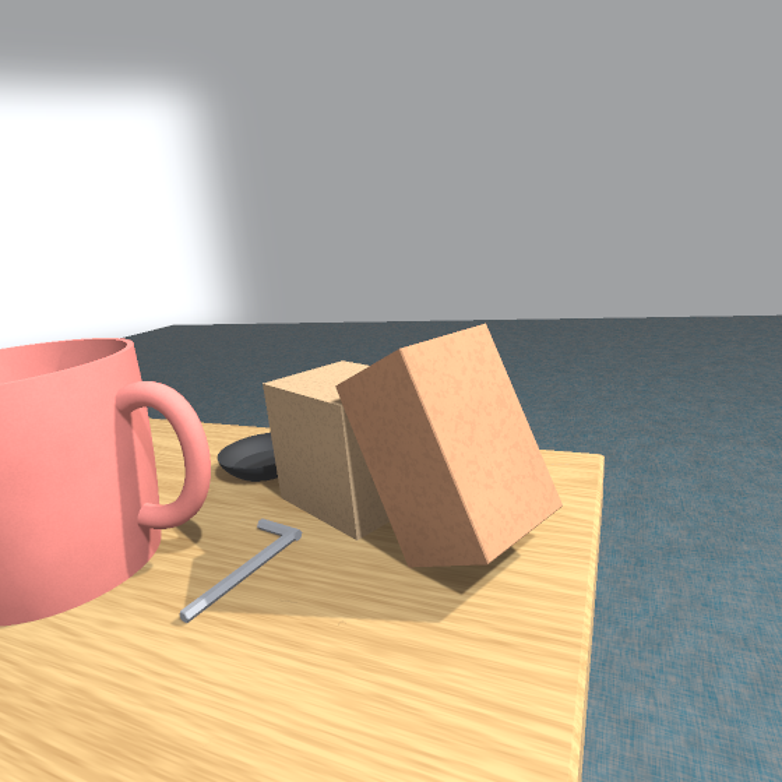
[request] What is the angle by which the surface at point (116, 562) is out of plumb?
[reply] about 8°
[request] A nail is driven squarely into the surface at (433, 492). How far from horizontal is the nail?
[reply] about 0°
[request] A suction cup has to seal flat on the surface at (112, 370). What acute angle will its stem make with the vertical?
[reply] about 90°
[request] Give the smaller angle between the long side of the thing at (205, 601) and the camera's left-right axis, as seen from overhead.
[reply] about 58°
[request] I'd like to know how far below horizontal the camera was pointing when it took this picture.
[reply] about 17°
